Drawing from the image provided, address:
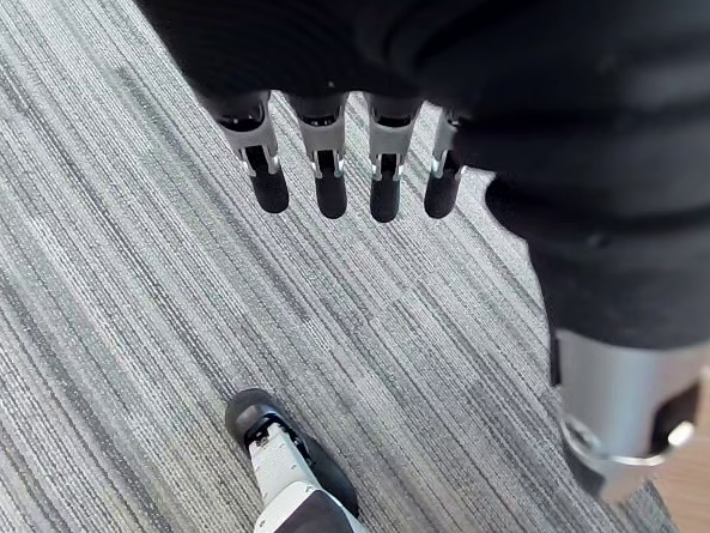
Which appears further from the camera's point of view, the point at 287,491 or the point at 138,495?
the point at 138,495

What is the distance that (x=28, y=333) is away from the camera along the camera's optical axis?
16.14 inches

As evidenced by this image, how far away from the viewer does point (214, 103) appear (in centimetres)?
8.9

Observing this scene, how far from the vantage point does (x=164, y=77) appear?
0.533 m

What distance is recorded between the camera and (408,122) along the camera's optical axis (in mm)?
133

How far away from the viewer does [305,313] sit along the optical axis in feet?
1.541

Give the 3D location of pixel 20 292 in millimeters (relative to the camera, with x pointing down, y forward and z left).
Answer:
(30, 421, 369)

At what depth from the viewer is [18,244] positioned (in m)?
0.436

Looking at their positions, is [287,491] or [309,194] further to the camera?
[309,194]

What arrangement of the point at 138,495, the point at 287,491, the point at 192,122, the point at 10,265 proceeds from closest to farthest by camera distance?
the point at 287,491
the point at 138,495
the point at 10,265
the point at 192,122

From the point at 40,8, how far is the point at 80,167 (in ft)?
0.833

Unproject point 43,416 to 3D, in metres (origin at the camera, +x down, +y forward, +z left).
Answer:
(0.156, 0.390, 0.323)

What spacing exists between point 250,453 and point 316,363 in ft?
0.396

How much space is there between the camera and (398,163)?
15.9cm

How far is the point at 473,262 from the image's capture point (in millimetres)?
541

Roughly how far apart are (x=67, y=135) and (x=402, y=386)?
1.728ft

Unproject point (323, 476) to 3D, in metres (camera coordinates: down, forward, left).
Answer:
(0.234, 0.402, 0.034)

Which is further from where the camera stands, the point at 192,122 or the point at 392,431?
the point at 192,122

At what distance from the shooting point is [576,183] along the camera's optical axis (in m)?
0.044

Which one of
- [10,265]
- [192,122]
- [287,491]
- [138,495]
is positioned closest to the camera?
[287,491]

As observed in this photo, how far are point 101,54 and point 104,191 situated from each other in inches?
8.07

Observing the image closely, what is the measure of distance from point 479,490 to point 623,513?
214 millimetres

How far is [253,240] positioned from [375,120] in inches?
15.04
